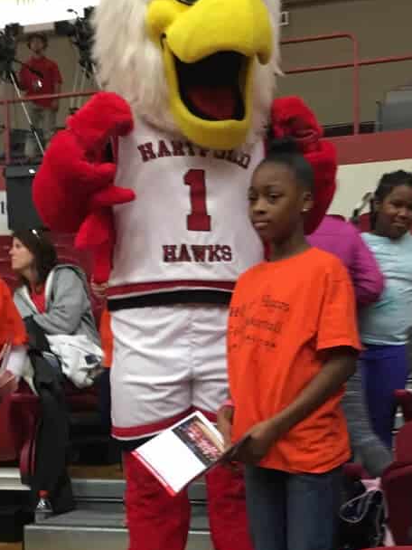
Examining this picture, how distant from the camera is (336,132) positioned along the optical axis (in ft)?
32.6

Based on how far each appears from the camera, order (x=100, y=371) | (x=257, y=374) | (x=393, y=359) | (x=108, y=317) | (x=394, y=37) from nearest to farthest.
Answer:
1. (x=257, y=374)
2. (x=108, y=317)
3. (x=393, y=359)
4. (x=100, y=371)
5. (x=394, y=37)

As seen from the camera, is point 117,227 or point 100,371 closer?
point 117,227

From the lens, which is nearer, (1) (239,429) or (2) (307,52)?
(1) (239,429)

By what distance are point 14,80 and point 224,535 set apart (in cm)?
822

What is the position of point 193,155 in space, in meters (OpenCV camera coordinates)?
(-0.03, -0.28, 2.21)

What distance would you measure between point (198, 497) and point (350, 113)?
819 centimetres

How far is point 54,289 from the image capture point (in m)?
3.67

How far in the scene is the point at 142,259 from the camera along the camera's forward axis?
2.17 metres

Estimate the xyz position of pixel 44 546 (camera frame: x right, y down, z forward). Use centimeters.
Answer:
(-54, 91, 295)

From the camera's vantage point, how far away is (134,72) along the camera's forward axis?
220cm

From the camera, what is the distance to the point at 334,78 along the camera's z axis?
35.5 ft

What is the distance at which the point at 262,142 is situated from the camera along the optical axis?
2.32 meters

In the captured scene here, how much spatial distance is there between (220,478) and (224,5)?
1.08 meters

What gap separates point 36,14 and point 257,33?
32.8 ft

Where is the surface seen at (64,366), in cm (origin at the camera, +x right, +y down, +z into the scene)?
(-53, 35, 338)

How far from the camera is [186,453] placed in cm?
180

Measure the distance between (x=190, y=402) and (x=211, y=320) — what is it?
207 mm

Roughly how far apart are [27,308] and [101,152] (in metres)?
1.68

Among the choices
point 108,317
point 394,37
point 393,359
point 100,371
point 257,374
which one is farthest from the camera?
point 394,37

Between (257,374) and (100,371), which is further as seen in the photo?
(100,371)

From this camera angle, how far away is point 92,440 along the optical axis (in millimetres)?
3773

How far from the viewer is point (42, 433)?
3052 millimetres
